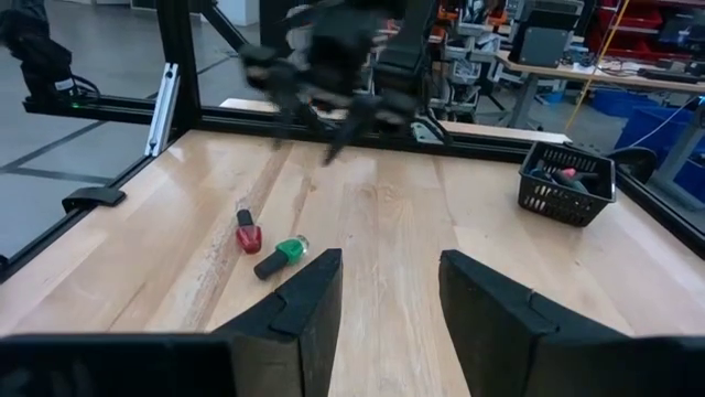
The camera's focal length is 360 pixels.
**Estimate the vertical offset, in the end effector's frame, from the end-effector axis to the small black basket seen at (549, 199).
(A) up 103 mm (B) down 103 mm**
(B) down 103 mm

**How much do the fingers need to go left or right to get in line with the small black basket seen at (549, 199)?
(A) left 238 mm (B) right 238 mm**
(B) right 238 mm

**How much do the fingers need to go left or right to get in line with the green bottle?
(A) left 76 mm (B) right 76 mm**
(A) left 76 mm

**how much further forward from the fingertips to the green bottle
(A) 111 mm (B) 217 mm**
(B) 217 mm

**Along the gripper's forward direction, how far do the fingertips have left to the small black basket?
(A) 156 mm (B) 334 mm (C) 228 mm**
(B) 334 mm

